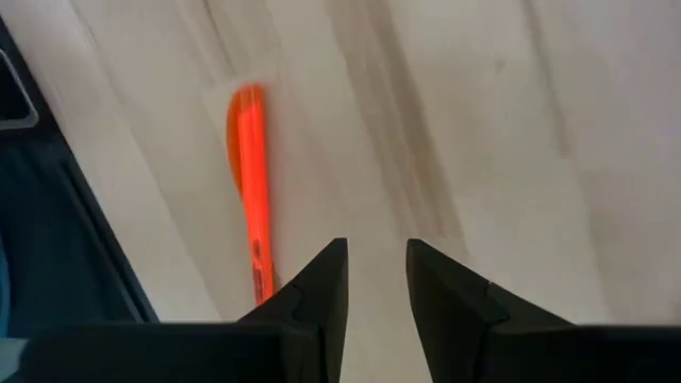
the point at column 12, row 166 z-depth (cm): 18.4
front-most of the point at column 53, row 193, the point at column 614, row 283: point at column 614, row 283
the point at column 209, row 202 camera range (cm): 17.7
point-to-point distance the point at column 53, row 193–the point at column 581, row 263 (cm): 27.4
the point at column 581, row 263 depth value (cm): 14.3
